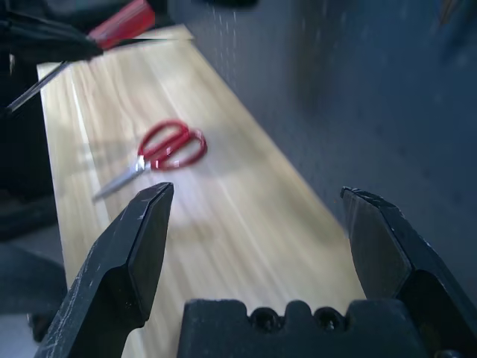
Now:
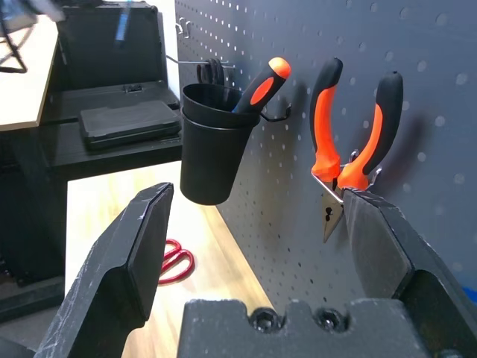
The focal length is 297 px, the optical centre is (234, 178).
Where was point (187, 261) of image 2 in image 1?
[197, 144]
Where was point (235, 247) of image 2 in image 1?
[254, 126]
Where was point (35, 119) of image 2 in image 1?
out of view
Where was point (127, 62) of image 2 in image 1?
out of view
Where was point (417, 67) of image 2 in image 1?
out of view
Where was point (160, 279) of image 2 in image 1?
[166, 165]
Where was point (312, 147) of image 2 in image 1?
out of view
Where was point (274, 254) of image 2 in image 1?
[313, 113]
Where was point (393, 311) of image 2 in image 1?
on the gripper
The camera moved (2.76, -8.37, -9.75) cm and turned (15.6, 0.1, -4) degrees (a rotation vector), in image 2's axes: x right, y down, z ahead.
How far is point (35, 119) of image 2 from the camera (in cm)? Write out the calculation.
Same point in image 1: out of view, so can't triangulate
Depth ≈ 67.4 cm
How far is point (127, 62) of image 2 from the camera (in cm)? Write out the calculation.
Same point in image 1: out of view, so can't triangulate
Depth ≈ 153.2 cm
